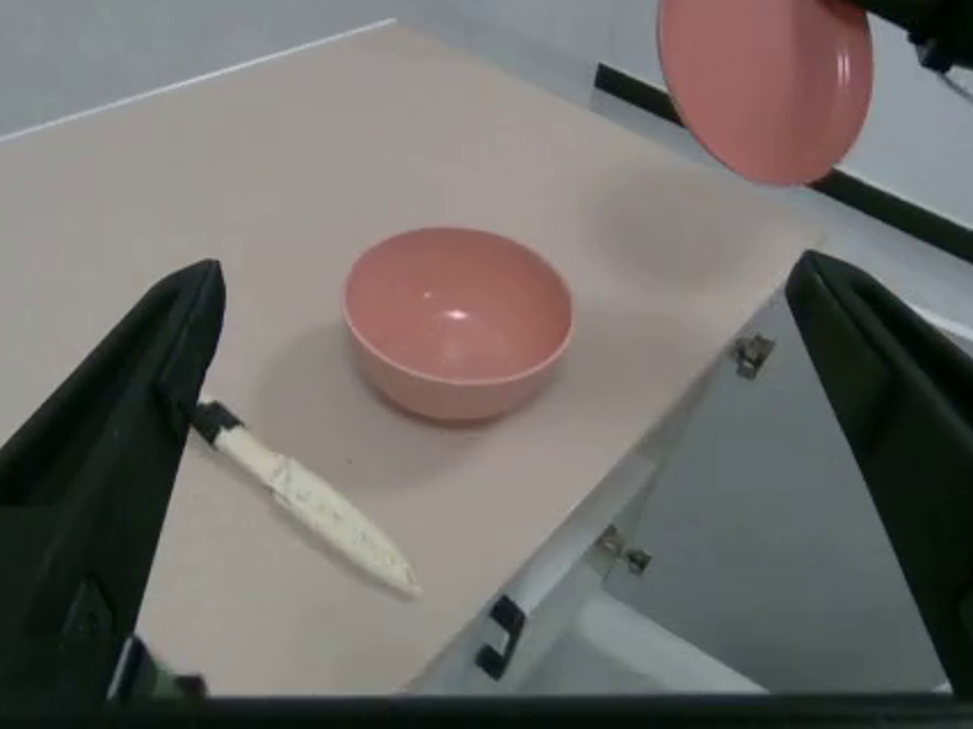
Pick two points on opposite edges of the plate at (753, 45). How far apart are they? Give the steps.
Physical size ≈ 14.7 cm
Edges: (658, 45), (871, 45)
Size in the image = 871 - 658 = 213 px
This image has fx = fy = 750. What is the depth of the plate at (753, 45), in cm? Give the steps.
Distance = focal length · physical size / size in the image = 750 · 14.7 / 213 = 51.8 cm
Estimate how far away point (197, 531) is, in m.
0.41
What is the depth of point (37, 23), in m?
0.64
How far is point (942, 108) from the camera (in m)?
1.67
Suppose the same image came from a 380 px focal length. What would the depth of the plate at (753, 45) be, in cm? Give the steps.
Distance = focal length · physical size / size in the image = 380 · 14.7 / 213 = 26.2 cm
